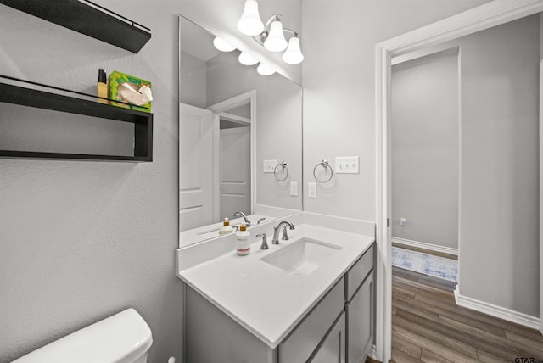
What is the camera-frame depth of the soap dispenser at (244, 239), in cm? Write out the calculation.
Edge pixels: (243, 223), (243, 256)
Physical span across the line of sight ≈ 17.5 cm
Span in pixels = 256 - 223 = 33 px
Focal length ≈ 230 px
Distance from the camera = focal length × physical span / span in pixels = 230 × 17.5 / 33 = 122.0 cm
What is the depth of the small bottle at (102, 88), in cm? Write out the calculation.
Edge pixels: (102, 68), (102, 103)
Physical span across the line of sight ≈ 11.8 cm
Span in pixels = 103 - 68 = 35 px
Distance from the camera = focal length × physical span / span in pixels = 230 × 11.8 / 35 = 77.5 cm
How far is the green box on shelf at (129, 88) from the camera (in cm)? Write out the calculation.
Edge pixels: (107, 91), (152, 91)
Physical span across the line of sight ≈ 15.6 cm
Span in pixels = 152 - 107 = 45 px
Distance from the camera = focal length × physical span / span in pixels = 230 × 15.6 / 45 = 79.7 cm
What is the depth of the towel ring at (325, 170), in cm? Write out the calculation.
Edge pixels: (323, 159), (322, 183)
Physical span across the line of sight ≈ 18.6 cm
Span in pixels = √((323 - 322)² + (183 - 159)²) = 24 px
Distance from the camera = focal length × physical span / span in pixels = 230 × 18.6 / 24 = 178.2 cm
